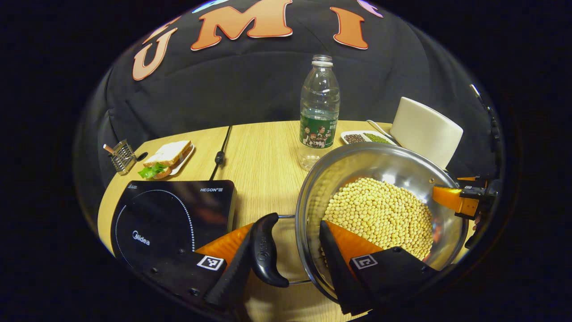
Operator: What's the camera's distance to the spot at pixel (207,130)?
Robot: Approximately 453 millimeters.
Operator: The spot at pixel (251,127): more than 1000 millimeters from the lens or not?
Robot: No.
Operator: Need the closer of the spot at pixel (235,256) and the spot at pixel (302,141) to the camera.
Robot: the spot at pixel (235,256)
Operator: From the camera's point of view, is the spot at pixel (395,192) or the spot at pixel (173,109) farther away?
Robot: The spot at pixel (173,109) is further.
